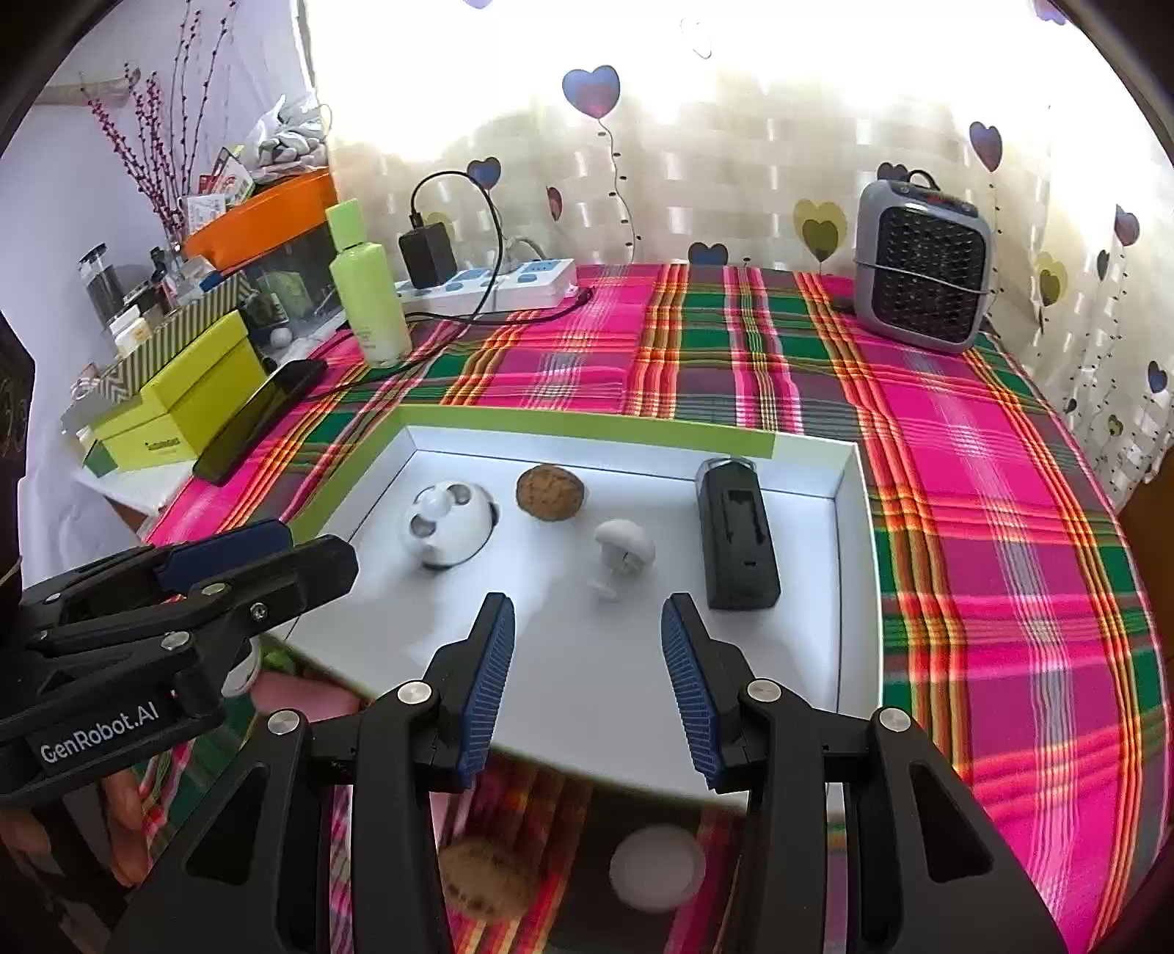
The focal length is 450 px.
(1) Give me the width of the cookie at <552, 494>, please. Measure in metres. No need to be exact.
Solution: approximately 0.03 m
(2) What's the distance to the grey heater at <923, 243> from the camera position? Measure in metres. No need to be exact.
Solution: approximately 0.22 m
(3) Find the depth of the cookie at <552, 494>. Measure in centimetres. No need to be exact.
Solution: approximately 19 cm
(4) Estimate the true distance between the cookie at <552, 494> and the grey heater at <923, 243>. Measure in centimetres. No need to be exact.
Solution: approximately 32 cm
